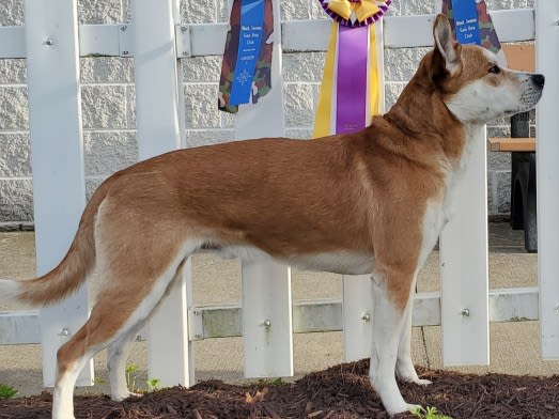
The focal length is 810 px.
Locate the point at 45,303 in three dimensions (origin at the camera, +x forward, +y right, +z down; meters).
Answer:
(3.16, -0.91, 0.36)

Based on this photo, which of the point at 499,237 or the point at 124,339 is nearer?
the point at 124,339

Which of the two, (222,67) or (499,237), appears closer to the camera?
(222,67)

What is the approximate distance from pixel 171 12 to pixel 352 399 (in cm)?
180

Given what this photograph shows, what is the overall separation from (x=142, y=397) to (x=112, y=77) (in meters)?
4.44

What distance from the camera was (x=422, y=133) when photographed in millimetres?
3142

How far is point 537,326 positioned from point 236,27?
104 inches

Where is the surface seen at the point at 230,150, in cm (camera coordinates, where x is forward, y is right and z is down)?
(317, -19, -23)

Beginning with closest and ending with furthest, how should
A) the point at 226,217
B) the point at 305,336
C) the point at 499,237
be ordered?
the point at 226,217, the point at 305,336, the point at 499,237

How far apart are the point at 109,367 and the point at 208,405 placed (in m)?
0.53

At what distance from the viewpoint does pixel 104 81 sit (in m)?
7.22

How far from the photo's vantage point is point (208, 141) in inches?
288

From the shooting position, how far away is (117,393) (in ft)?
11.2

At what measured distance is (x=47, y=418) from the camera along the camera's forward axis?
10.5 ft

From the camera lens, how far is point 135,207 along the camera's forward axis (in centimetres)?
302

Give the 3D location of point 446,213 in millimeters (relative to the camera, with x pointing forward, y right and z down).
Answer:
(3173, 656, 14)

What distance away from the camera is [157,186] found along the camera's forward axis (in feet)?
10.00

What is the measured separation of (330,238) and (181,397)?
0.86 m

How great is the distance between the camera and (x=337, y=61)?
3.49 meters

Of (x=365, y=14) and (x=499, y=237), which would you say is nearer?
(x=365, y=14)

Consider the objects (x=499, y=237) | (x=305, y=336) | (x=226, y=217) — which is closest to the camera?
(x=226, y=217)

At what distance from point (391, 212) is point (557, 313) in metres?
1.08

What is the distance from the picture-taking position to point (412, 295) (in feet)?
11.0
